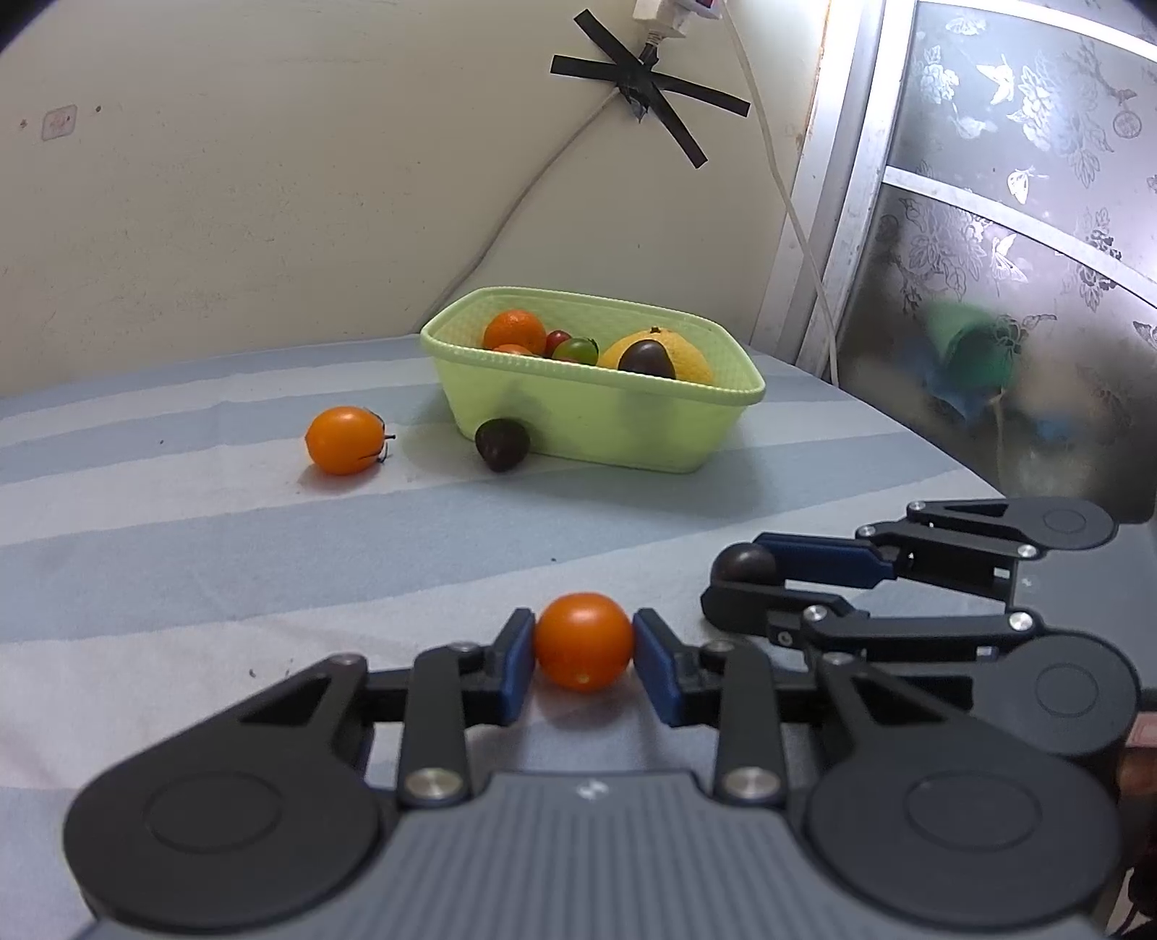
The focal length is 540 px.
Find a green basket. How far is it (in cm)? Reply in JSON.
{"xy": [580, 413], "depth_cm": 24.8}
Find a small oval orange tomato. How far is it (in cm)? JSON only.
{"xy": [343, 439], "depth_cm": 21.3}
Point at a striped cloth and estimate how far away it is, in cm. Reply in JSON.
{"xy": [182, 562], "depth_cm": 16.1}
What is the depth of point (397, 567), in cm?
18.6
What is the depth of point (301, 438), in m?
0.248
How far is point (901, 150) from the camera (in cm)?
45.4
